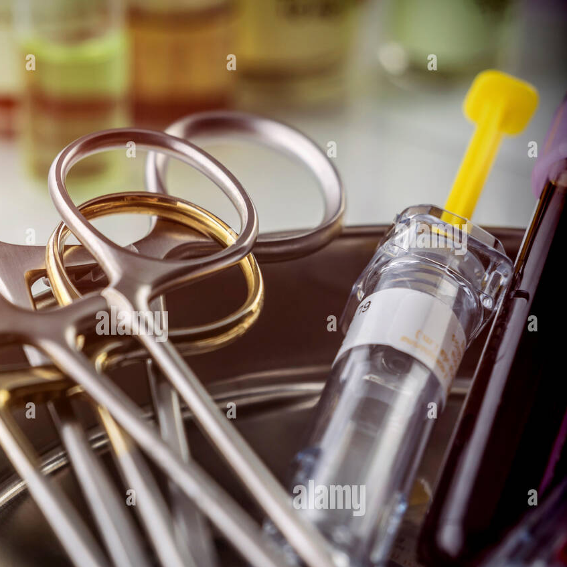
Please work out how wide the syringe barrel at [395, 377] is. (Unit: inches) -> The width of the syringe barrel at [395, 377] is 0.6 in.
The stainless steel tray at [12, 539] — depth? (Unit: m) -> The estimated depth of the stainless steel tray at [12, 539] from the camera is 0.192 m.
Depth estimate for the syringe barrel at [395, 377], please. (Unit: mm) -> The z-distance from the camera to the syringe barrel at [395, 377] is 194 mm.
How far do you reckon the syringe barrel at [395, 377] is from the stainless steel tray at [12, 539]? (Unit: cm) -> The distance from the syringe barrel at [395, 377] to the stainless steel tray at [12, 539] is 5.5 cm.
